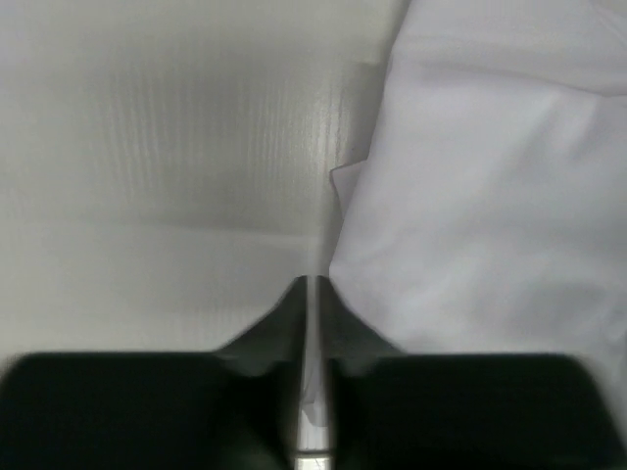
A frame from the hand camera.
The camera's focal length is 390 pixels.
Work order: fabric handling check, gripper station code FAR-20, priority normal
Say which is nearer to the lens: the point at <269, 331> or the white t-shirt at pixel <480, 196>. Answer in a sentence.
It looks like the point at <269, 331> is nearer.
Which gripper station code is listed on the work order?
FAR-20
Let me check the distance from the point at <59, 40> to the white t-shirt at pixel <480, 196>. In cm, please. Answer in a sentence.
I get 17.8 centimetres.
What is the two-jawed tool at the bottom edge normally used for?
Gripping and picking things up
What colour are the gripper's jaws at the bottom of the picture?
Black
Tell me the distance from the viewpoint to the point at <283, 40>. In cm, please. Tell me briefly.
Estimated at 15.3 centimetres.
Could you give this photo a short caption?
Gripper above white fabric on a pale surface
